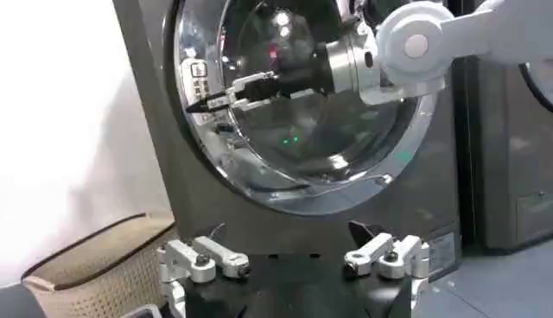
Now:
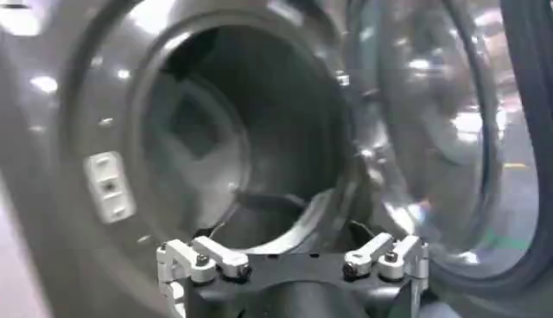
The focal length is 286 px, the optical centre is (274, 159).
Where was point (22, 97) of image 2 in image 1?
[145, 32]
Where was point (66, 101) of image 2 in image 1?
[169, 35]
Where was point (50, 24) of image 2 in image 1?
out of view
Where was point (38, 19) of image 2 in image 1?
out of view
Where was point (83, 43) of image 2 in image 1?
out of view
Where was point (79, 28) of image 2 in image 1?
out of view
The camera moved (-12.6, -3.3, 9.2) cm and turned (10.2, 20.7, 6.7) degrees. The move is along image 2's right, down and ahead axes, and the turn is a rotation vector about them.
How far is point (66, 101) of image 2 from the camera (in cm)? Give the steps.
Match in image 1: (169, 35)
Lens distortion: small
Without the rotation = (169, 35) rotated by (-10.2, -20.7, -6.7) degrees = (24, 92)
Shift in x = 24 - 66 = -42 px
Pixels from centre = 24 - 274 = -250 px
Depth = (focal length * move right - pixels from centre * move ahead) / shift = (286 * (-12.6) - (-250) * 9.2) / (-42) = (-3603.6 - (-2300)) / (-42) = -1303.6 / (-42) = 31.0 cm
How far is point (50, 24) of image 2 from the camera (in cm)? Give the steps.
Match in image 1: out of view, so can't triangulate
Depth ≈ 30.3 cm
